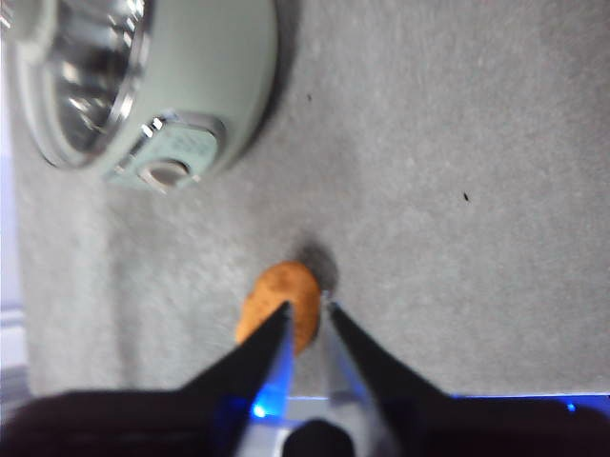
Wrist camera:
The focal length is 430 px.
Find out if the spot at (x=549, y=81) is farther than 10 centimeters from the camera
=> yes
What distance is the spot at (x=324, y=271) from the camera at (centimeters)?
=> Around 36.8 centimeters.
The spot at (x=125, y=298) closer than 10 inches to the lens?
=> no
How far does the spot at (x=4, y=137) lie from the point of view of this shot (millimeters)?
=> 917 millimeters, roughly.
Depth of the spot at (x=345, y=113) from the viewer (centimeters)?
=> 35.3 centimeters from the camera.
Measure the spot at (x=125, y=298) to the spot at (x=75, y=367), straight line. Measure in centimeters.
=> Looks like 21.2 centimeters.
